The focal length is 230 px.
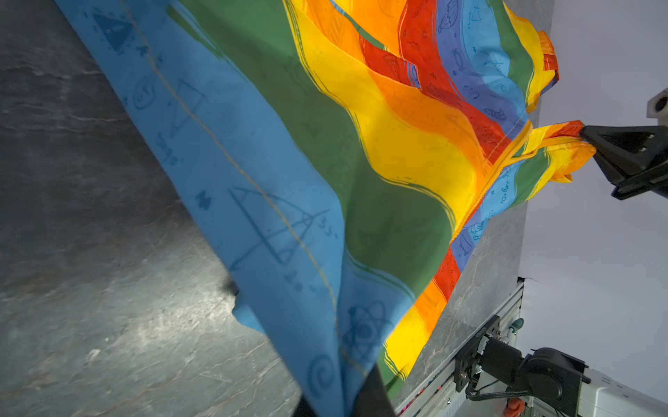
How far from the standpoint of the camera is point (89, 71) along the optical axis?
0.333 feet

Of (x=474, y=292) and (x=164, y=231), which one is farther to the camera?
(x=474, y=292)

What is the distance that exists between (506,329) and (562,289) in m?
0.175

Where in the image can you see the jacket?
(325, 144)

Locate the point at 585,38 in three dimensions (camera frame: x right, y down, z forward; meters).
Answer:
(0.566, -0.357, 0.535)

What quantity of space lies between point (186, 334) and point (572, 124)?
0.383 m

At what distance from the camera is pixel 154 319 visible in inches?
5.01

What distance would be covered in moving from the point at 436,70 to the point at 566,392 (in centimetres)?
46.1

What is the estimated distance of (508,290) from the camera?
57.5 cm

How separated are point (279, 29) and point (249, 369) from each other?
7.90 inches

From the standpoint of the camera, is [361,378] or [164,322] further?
[164,322]

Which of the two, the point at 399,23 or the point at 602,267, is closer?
the point at 399,23

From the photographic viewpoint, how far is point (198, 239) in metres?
0.137

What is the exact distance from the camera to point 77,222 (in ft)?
0.344

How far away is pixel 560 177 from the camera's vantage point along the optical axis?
24.2 cm

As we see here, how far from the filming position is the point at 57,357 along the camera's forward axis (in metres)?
0.106

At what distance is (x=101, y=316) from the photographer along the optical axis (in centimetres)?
11.3

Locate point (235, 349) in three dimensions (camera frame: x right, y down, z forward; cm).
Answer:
(-6.8, 9.0, 15.7)
